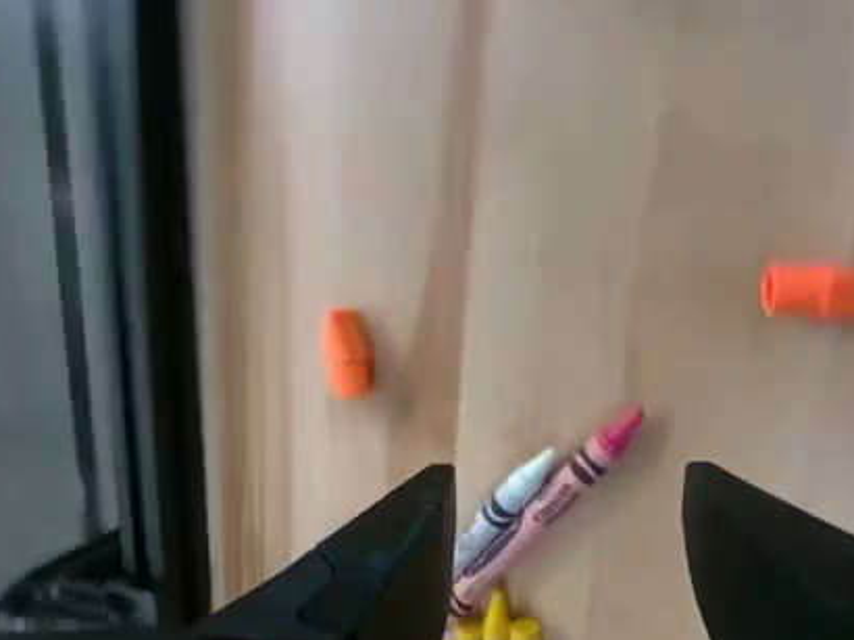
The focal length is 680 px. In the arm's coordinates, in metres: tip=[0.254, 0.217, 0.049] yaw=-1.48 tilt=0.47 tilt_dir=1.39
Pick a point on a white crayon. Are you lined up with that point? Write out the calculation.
White crayon: pixel (515, 490)
Going straight down, the gripper lands at: (665, 411)
Error right in the picture ≈ -0.038 m
Error up in the picture ≈ -0.025 m
Picture right, in the arm's axes = (cos(yaw), sin(yaw)) = (cos(-1.48), sin(-1.48)) = (0.091, -0.996)
Picture up, in the arm's axes = (-sin(yaw), cos(yaw)) = (0.996, 0.091)
Move = error right × picture right + error up × picture up = -0.038 × (0.091, -0.996) + (-0.025) × (0.996, 0.091) = (-0.028, 0.036) m
Target = tip + move = (0.254, 0.217) + (-0.028, 0.036) = (0.226, 0.253) m
Length of the move = √((-0.028)² + 0.036²) = 0.046 m
Lined up (within 0.02 m)? 0.046 ≥ 0.02, so no
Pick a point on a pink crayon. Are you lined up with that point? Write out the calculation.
Pink crayon: pixel (580, 472)
Going straight down, the gripper lands at: (665, 411)
Error right in the picture ≈ -0.021 m
Error up in the picture ≈ -0.017 m
Picture right, in the arm's axes = (cos(yaw), sin(yaw)) = (cos(-1.48), sin(-1.48)) = (0.091, -0.996)
Picture up, in the arm's axes = (-sin(yaw), cos(yaw)) = (0.996, 0.091)
Move = error right × picture right + error up × picture up = -0.021 × (0.091, -0.996) + (-0.017) × (0.996, 0.091) = (-0.019, 0.019) m
Target = tip + move = (0.254, 0.217) + (-0.019, 0.019) = (0.235, 0.236) m
Length of the move = √((-0.019)² + 0.019²) = 0.027 m
Lined up (within 0.02 m)? 0.027 ≥ 0.02, so no
